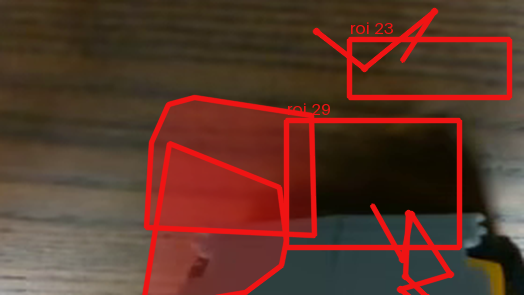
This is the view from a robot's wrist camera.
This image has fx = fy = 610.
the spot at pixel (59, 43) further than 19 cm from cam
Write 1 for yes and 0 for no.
0

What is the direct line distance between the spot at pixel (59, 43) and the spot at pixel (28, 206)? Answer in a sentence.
distance from the spot at pixel (59, 43) to the spot at pixel (28, 206) is roughly 3.7 cm

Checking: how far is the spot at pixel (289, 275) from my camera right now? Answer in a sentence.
The camera depth at the spot at pixel (289, 275) is 8.7 cm.

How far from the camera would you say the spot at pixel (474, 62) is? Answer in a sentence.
The camera depth at the spot at pixel (474, 62) is 10.8 cm.

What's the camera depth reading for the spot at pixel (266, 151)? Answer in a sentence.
The camera is separated from the spot at pixel (266, 151) by 12.3 cm.

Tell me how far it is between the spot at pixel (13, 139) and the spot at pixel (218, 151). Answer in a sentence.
The distance from the spot at pixel (13, 139) to the spot at pixel (218, 151) is 4.1 cm.

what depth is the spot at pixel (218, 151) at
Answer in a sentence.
The camera sees the spot at pixel (218, 151) at a depth of 12.5 cm.

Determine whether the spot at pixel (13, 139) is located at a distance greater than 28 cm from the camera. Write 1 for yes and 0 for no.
0

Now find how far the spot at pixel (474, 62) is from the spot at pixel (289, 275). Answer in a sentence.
The direct distance between the spot at pixel (289, 275) and the spot at pixel (474, 62) works out to 5.3 cm.

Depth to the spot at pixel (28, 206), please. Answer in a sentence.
In this image, the depth of the spot at pixel (28, 206) is roughly 13.9 cm.

